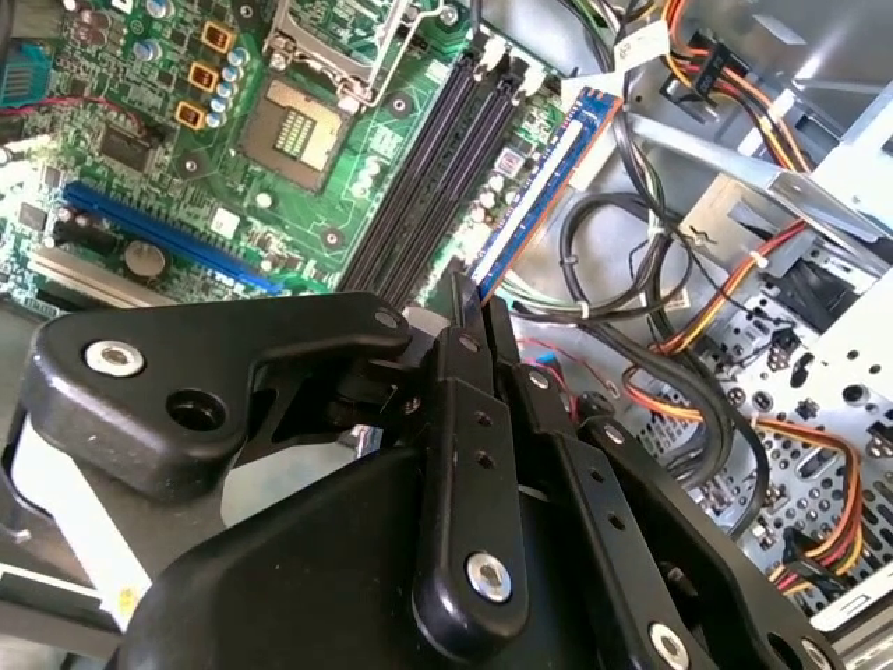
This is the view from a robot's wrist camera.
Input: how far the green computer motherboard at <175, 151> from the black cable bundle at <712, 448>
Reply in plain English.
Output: 11.1 in or so.
